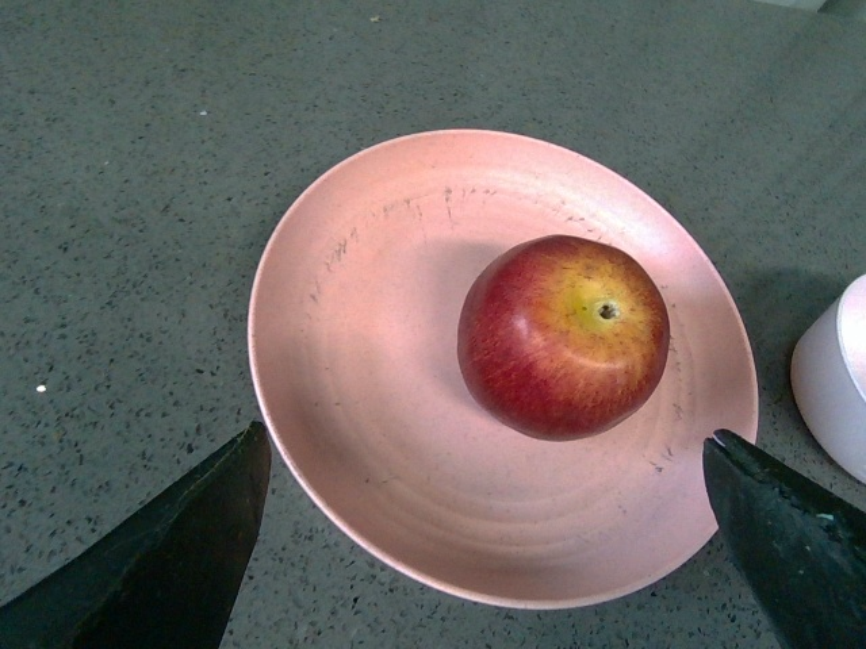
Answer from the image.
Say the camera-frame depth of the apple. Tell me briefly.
Somewhere near 18.3 cm.
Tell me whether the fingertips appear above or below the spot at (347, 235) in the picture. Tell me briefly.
In the picture, the fingertips are below the spot at (347, 235).
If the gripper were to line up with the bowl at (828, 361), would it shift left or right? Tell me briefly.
Looks like right.
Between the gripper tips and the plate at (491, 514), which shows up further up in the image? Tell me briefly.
The gripper tips are further up in the image.
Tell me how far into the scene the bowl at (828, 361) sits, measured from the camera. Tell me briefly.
About 25.0 cm from the camera.
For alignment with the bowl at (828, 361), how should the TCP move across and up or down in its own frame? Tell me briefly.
Go 17.7 cm right and 6.8 cm down.
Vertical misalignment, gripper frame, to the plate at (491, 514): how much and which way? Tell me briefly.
Target offset 10.0 cm down.
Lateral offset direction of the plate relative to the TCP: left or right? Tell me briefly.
My answer: right.
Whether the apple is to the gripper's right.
Yes
